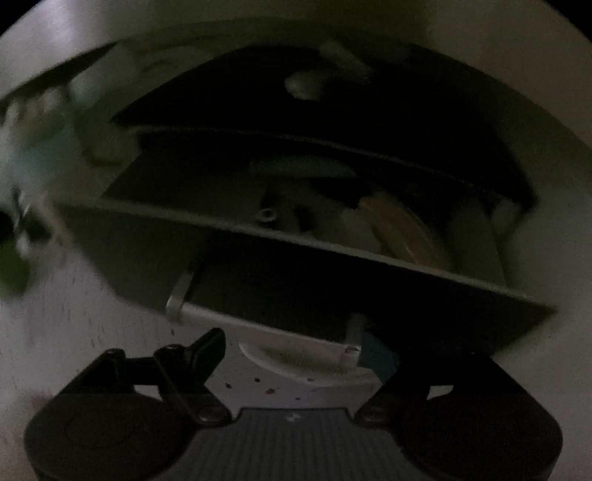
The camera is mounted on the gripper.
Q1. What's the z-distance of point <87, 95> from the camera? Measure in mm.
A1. 449mm

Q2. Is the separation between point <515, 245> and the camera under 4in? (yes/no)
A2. no

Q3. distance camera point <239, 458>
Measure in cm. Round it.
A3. 4cm

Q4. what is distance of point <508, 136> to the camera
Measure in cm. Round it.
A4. 24cm

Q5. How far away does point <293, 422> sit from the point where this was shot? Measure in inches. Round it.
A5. 2in

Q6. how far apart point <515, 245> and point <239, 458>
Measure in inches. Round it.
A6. 12in

